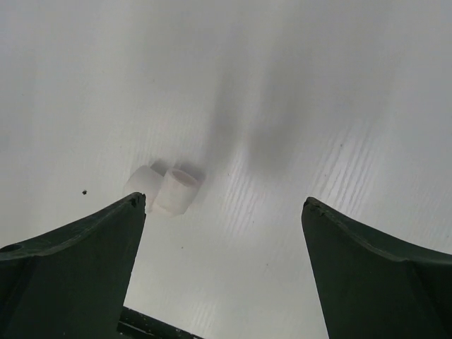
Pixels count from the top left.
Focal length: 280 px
In a straight line, how far is the white fitting @ (179, 187) from the fingertips?
(A) 5.6 centimeters
(B) 3.0 centimeters
(C) 10.3 centimeters
(D) 19.0 centimeters

C

